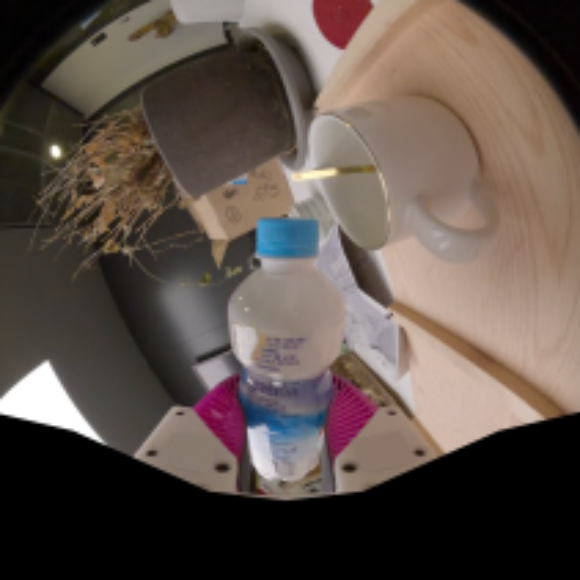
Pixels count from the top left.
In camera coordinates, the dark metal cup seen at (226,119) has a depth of 22 cm.
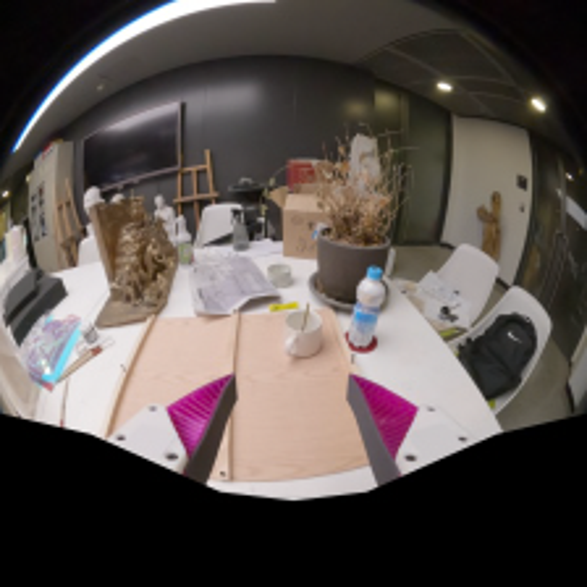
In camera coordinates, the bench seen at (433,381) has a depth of 44 cm.
